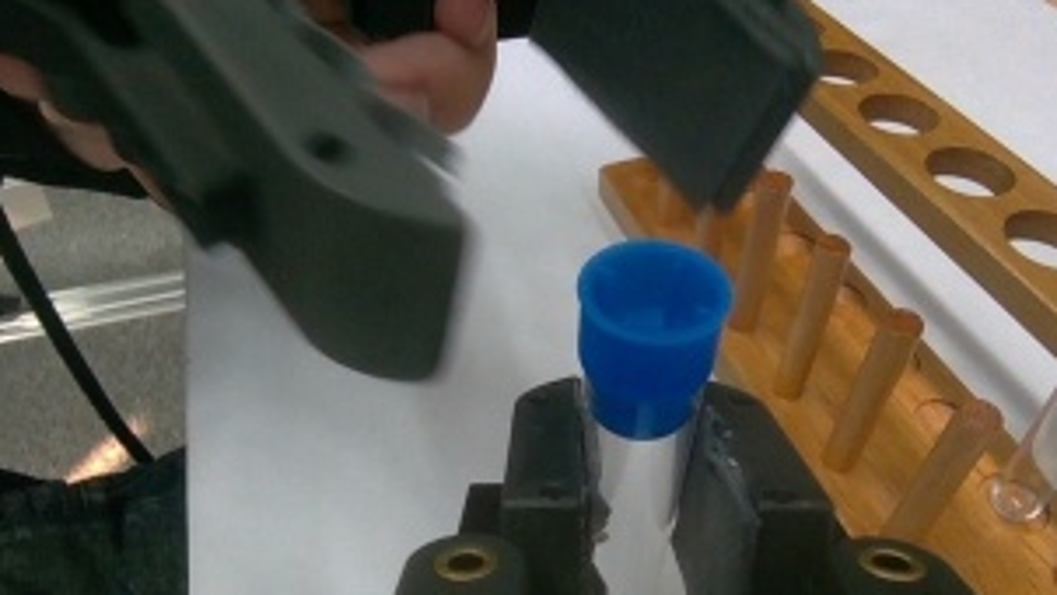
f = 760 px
I need the length of the blue cap @ (656, 288). (in mm) Answer: I'd guess 19 mm.
Give me the range from the camera to the blue cap @ (656, 288). (in mm) Answer: It's about 69 mm away.
The blue cap @ (656, 288) width in mm? Answer: 12 mm
